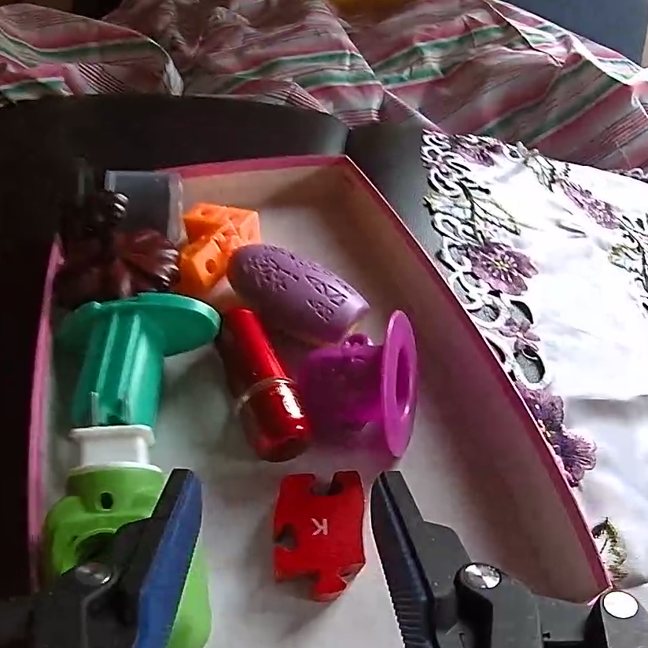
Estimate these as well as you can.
Suppose a robot must pull the striped cloth @ <460, 61>, not push it, so it ends up further off-centre in the image. Which side of the striped cloth @ <460, 61> should the gripper hold, right or left?
right

If the photo is cropped starting at the lower edge, would the red cylinder @ <268, 402> be removed before the purple egg @ <303, 299>?
yes

If the robot turned its wrist camera as little as possible so that the striped cloth @ <460, 61> just slipped out of view, would it turn right or left?
left

